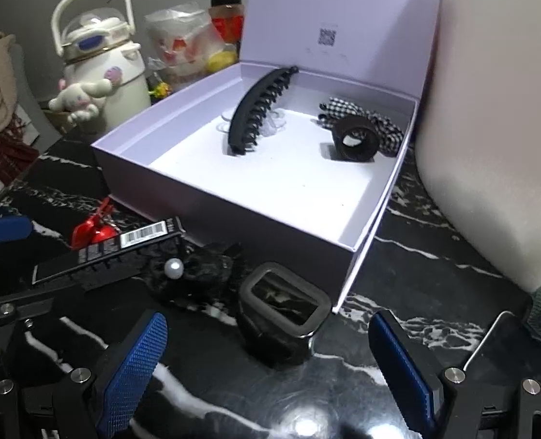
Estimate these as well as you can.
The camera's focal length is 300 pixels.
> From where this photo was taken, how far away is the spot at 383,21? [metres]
Around 0.242m.
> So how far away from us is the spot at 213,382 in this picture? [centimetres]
The spot at 213,382 sits about 14.5cm away.
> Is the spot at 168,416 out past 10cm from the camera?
yes
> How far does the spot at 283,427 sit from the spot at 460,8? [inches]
My estimate is 12.8in.
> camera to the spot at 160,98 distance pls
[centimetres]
Around 40.7cm.
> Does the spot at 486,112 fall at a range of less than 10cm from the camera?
no
